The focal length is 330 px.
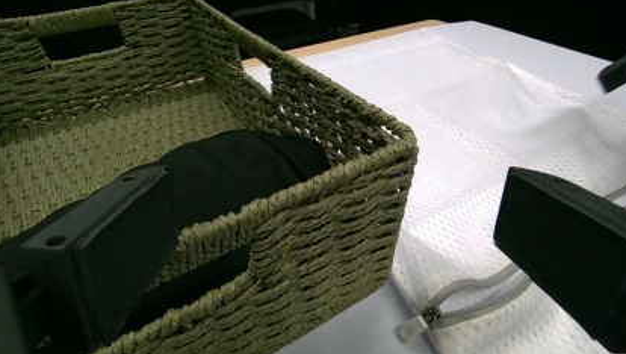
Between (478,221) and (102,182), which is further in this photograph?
(102,182)

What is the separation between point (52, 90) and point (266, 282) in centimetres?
36.5

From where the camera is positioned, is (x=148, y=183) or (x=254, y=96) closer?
(x=148, y=183)

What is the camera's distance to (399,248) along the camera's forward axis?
244mm

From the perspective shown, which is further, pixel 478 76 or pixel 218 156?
pixel 478 76

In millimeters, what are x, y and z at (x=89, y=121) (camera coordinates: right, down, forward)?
(-256, -63, 374)

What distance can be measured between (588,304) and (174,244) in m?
0.098

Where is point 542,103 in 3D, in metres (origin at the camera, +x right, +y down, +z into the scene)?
(0.283, -0.091, 0.403)

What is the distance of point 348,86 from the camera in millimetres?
443

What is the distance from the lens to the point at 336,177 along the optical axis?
13.0 centimetres

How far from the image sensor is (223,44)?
1.090ft

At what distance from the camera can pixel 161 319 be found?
13.6 cm

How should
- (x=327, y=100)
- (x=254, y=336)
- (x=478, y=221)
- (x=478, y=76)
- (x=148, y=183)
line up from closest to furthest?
(x=148, y=183) → (x=254, y=336) → (x=327, y=100) → (x=478, y=221) → (x=478, y=76)

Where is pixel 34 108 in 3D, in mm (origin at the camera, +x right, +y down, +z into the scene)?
(-308, -76, 359)

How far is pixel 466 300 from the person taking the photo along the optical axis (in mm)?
213

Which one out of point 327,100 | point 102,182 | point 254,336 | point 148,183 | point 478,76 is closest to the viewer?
point 148,183

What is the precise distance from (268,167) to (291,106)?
6.4cm

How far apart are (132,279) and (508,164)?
13.33 inches

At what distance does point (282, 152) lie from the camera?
221 millimetres

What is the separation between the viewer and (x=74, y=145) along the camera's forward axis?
34.1cm

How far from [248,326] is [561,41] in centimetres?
95.1

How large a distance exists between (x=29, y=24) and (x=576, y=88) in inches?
25.59

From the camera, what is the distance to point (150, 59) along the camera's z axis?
0.395m
